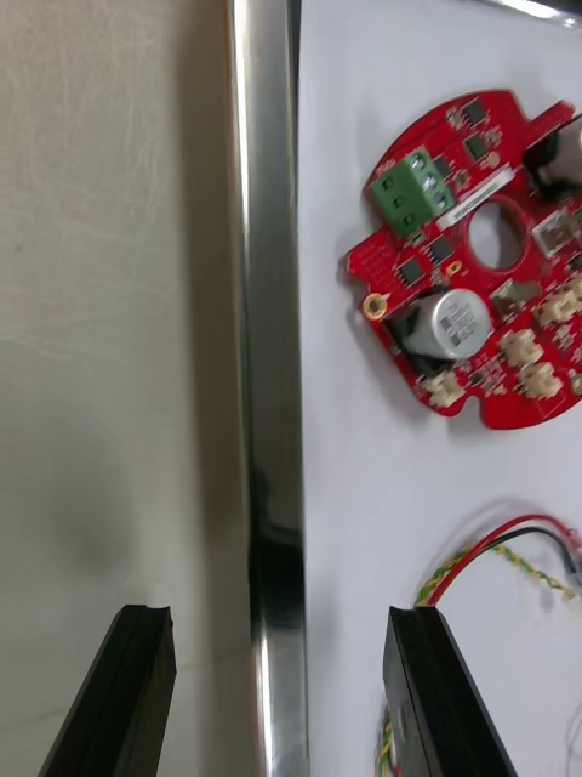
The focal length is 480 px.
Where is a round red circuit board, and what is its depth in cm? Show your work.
Position in the image: (467, 266)
Opposite edges: (462, 96), (462, 408)
Size in pixels = 408 - 96 = 312 px
True size ≈ 8.6 cm
Depth = focal length · true size / size in pixels = 480 · 8.6 / 312 = 13.2 cm
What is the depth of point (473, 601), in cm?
16.3
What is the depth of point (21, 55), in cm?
9.4
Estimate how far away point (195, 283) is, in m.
0.113
